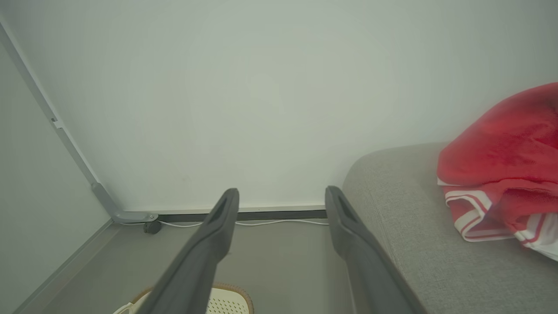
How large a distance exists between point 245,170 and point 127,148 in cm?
44.9

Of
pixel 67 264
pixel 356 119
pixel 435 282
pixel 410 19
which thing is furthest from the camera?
pixel 67 264

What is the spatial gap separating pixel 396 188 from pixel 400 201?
3.7cm

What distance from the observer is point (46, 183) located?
0.695 m

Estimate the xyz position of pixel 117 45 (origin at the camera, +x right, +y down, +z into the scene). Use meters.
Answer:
(-0.457, -0.366, 0.597)

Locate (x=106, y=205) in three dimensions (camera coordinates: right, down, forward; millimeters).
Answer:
(-728, 137, 896)

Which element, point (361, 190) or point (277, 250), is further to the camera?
point (277, 250)

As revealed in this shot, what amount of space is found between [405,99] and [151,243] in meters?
1.037

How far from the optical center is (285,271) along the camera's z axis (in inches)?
26.23

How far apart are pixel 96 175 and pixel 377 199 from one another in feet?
3.460

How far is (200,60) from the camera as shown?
1.954 feet

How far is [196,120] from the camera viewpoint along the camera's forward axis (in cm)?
69.5

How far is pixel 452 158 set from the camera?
0.918ft

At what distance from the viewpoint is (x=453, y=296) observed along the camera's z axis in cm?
20.4

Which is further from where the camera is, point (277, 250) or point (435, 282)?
point (277, 250)

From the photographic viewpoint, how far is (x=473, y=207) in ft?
0.742

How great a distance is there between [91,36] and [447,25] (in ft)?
3.079

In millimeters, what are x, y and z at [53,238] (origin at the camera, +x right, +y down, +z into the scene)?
(-770, 228, 703)

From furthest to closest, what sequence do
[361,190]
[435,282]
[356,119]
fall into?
[356,119]
[361,190]
[435,282]

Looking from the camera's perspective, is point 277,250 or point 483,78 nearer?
point 483,78

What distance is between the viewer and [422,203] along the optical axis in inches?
12.37

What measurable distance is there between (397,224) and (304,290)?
0.407m

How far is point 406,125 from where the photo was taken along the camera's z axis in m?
0.620
